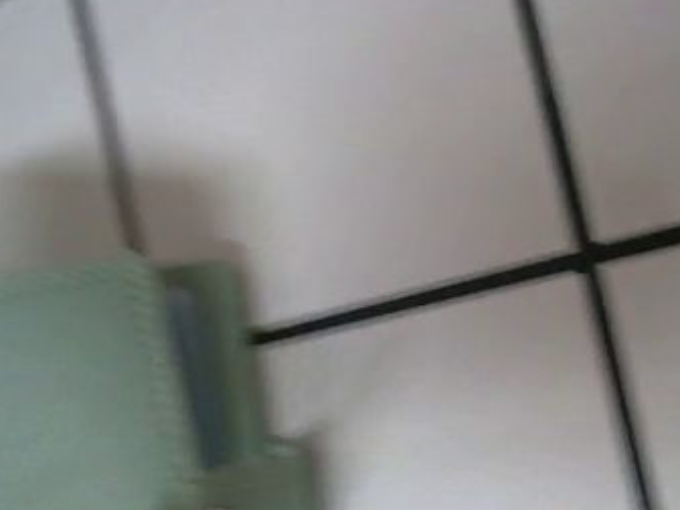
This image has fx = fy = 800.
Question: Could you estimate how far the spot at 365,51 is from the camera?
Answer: The spot at 365,51 sits about 0.164 m away.

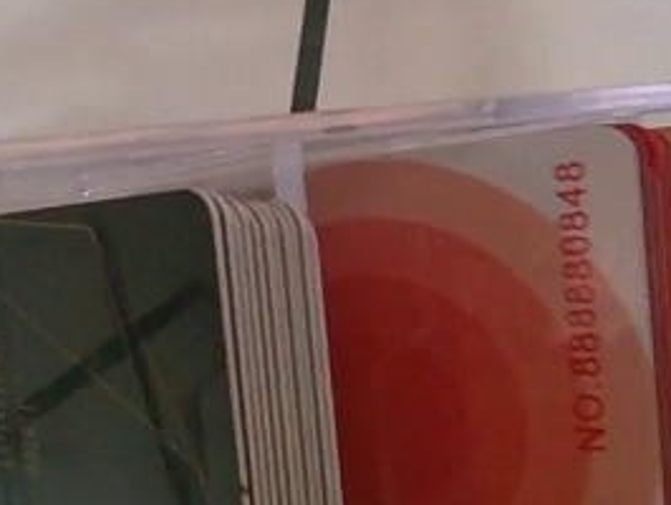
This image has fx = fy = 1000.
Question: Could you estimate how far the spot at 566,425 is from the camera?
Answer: The spot at 566,425 sits about 0.099 m away.

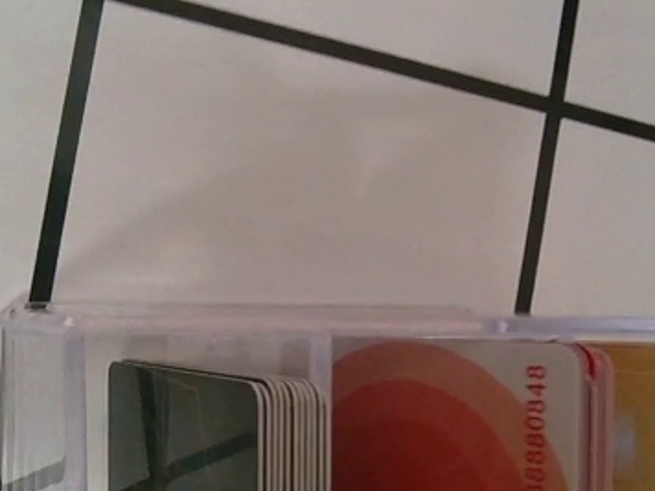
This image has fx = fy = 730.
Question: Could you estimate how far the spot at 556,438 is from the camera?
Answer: The spot at 556,438 sits about 0.096 m away.

